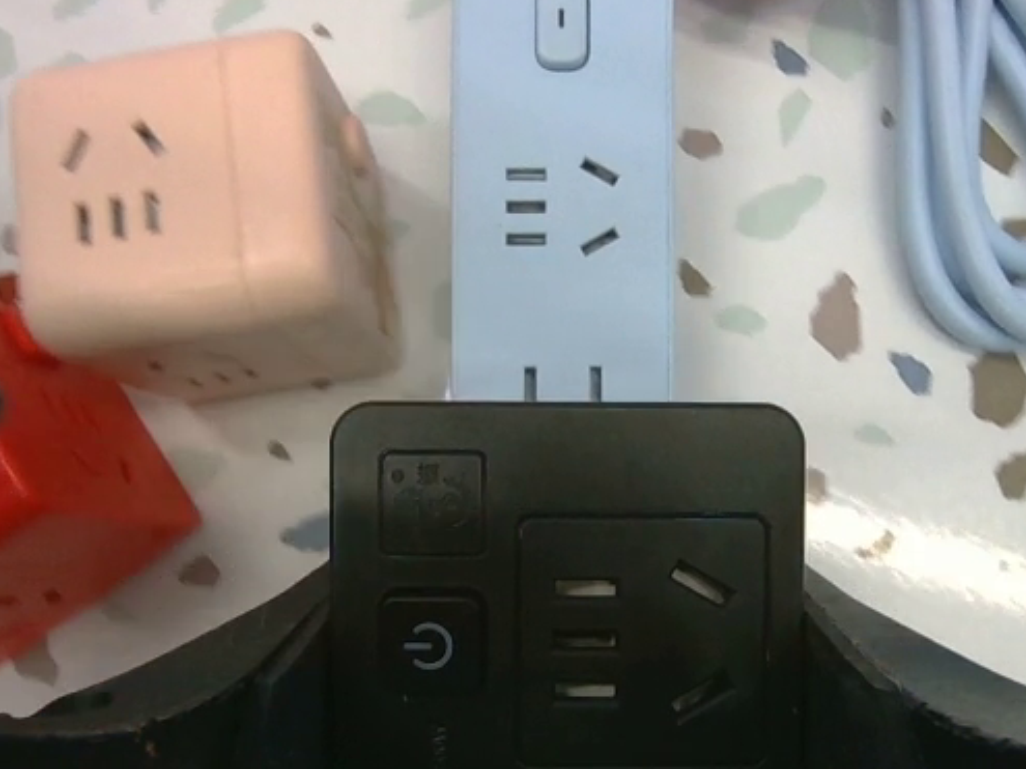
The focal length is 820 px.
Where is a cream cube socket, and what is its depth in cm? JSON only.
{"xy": [202, 200], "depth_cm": 14.3}
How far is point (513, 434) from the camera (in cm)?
9.9
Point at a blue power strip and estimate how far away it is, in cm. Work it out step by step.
Location: (562, 30)
Opposite edges: (454, 174), (672, 174)
Span in the image = 672 - 454 = 218 px
True span ≈ 4.2 cm
Distance from the camera = focal length · true span / span in the image = 820 · 4.2 / 218 = 15.8 cm
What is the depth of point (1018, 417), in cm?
18.9
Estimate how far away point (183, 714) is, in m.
0.07
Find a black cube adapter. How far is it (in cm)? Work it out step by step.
Location: (566, 583)
Opposite edges: (334, 637), (799, 637)
Span in the image = 799 - 334 = 465 px
True span ≈ 5.7 cm
Distance from the camera = focal length · true span / span in the image = 820 · 5.7 / 465 = 10.1 cm
